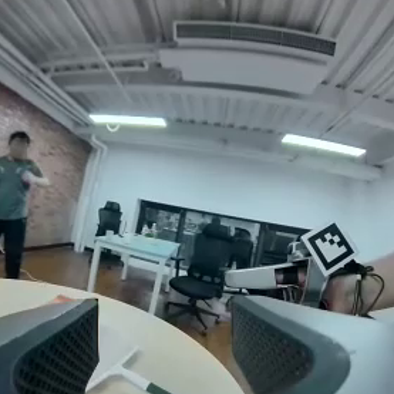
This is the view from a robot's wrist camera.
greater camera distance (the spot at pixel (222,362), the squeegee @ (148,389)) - the spot at pixel (222,362)
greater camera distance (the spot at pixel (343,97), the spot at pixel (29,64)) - the spot at pixel (343,97)
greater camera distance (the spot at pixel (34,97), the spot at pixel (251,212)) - the spot at pixel (251,212)
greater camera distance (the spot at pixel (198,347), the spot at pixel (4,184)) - the spot at pixel (4,184)
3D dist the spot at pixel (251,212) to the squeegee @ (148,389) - 4.1 m
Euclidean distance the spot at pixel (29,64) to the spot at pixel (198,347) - 3.1 m
